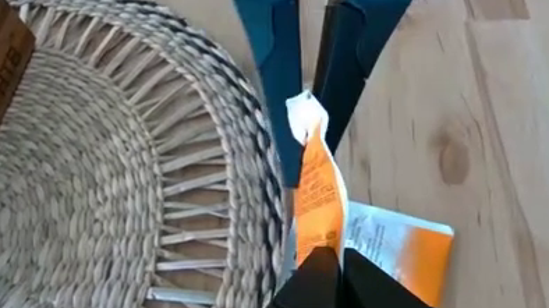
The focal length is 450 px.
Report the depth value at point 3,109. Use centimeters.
27.9 centimeters
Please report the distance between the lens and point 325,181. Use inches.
4.2 inches
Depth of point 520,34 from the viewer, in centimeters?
28.1 centimeters
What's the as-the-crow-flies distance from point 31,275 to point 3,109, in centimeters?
10.7 centimeters
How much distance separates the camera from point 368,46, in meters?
0.113 meters
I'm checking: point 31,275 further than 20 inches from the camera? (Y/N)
N
